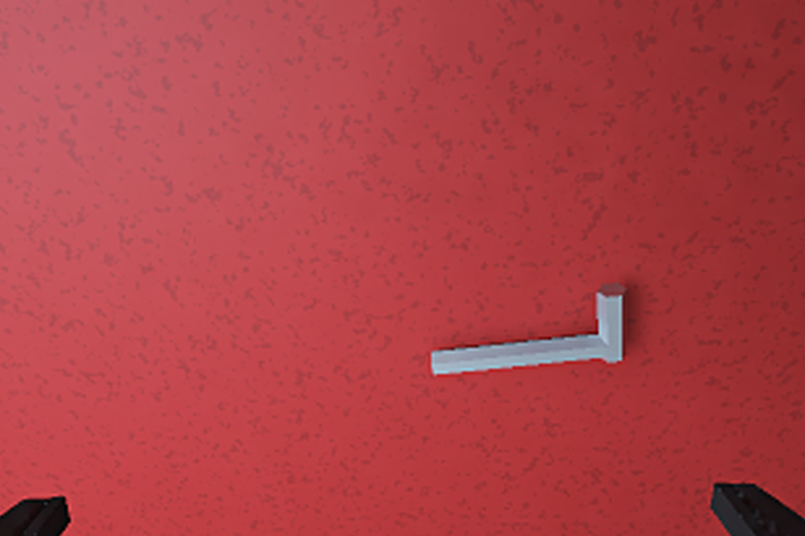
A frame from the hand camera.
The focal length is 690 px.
Which side of the fingers is the hex key on, and how far over? Round it. Write numbers in words. right by five centimetres
How far is the fingertip position from the surface at (64, 380)? Round it. Write numbers in words. sixteen centimetres
Would the gripper still be short of the hex key after advancing 5 centimetres in the direction it points? Reply YES or NO. YES
